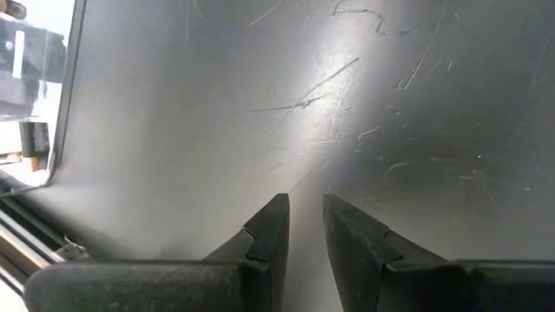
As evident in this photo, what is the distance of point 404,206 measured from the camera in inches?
6.17

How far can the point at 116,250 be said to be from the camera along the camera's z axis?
9.96 inches

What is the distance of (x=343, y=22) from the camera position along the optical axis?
153mm

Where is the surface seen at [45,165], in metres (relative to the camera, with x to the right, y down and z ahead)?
(-0.225, 0.006, 0.266)

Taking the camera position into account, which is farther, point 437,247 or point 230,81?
point 230,81

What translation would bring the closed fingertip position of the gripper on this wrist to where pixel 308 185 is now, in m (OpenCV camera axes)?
(0.007, -0.003, 0.066)

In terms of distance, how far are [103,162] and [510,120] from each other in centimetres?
28.5

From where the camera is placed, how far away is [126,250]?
0.248 metres

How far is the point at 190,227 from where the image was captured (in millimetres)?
217

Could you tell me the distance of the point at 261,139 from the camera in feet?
0.599

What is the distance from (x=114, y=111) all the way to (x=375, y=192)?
0.210 meters

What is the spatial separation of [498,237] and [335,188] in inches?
3.38

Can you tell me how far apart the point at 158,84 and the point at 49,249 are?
204 millimetres

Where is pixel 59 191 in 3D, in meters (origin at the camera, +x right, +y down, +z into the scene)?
(-0.215, 0.031, 0.270)

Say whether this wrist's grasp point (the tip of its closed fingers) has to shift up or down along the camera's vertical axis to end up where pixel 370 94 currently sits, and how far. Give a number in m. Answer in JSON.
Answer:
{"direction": "up", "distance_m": 0.055}

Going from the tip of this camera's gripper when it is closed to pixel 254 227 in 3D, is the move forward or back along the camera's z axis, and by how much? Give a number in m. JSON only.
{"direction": "back", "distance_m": 0.035}

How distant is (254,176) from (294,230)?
44 millimetres

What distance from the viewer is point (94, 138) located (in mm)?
241

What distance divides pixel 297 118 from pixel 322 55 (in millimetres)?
38

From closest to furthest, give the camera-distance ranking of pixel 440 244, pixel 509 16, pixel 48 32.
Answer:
pixel 509 16 < pixel 440 244 < pixel 48 32

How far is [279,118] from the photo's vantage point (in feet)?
0.576

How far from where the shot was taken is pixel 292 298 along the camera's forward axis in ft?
0.635

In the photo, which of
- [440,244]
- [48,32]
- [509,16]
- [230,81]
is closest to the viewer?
[509,16]

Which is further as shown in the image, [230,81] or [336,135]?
[230,81]

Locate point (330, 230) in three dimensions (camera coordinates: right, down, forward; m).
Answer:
(0.016, 0.023, 0.091)

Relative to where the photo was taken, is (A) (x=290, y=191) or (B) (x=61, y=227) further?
(B) (x=61, y=227)

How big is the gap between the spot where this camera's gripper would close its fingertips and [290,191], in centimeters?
7.1
